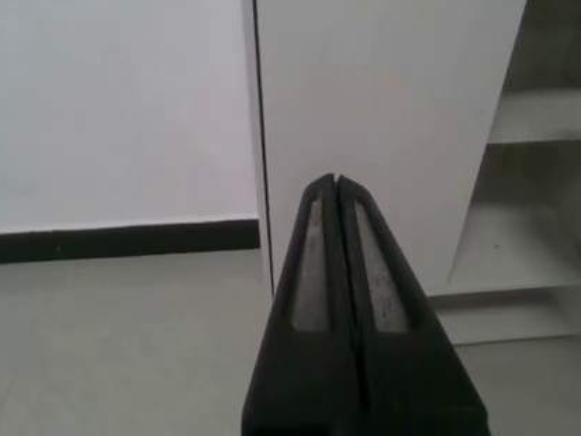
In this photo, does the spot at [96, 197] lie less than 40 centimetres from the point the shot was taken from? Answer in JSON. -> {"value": false}
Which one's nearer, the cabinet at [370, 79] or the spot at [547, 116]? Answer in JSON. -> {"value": "cabinet at [370, 79]"}
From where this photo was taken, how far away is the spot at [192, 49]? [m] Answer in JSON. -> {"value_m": 0.590}
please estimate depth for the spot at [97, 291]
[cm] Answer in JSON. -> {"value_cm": 71.9}
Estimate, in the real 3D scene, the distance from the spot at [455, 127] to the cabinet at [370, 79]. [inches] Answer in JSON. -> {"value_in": 3.9}
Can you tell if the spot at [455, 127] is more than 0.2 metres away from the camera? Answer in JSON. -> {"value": true}
